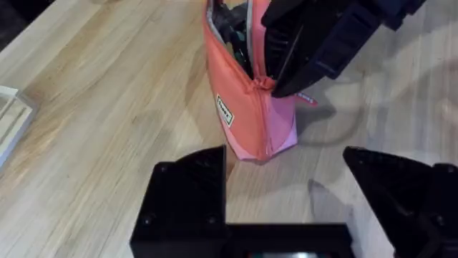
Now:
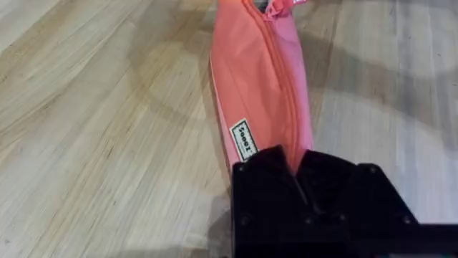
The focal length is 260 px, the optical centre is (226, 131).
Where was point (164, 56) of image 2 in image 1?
[176, 47]
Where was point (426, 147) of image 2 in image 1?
[399, 115]
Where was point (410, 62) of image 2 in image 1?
[397, 40]
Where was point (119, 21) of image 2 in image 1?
[143, 20]
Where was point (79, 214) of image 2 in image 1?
[113, 160]
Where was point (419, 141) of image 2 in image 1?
[393, 109]
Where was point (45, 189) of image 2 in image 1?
[91, 144]
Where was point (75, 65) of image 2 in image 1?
[111, 57]
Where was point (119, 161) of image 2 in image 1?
[141, 125]
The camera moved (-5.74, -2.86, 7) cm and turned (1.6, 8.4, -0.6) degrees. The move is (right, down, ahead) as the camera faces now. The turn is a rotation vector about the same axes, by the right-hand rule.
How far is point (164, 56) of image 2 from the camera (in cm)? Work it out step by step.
Same point in image 1: (176, 47)
Lens distortion: small
Without the rotation = (176, 47) rotated by (-1.6, -8.4, 0.6) degrees = (137, 51)
Shift in x = 137 - 164 = -27 px
Pixels from centre = 137 - 226 = -89 px
Depth = (focal length × move right - pixels from centre × move ahead) / shift = (260 × (-5.74) - (-89) × 7) / (-27) = (-1492.4 - (-623)) / (-27) = -869.4 / (-27) = 32.2 cm
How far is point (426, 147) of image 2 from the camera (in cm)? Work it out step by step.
Same point in image 1: (399, 115)
Lens distortion: small
Without the rotation = (399, 115) rotated by (-1.6, -8.4, 0.6) degrees = (349, 125)
Shift in x = 349 - 426 = -77 px
Pixels from centre = 349 - 226 = 123 px
Depth = (focal length × move right - pixels from centre × move ahead) / shift = (260 × (-5.74) - 123 × 7) / (-77) = (-1492.4 - 861) / (-77) = -2353.4 / (-77) = 30.6 cm
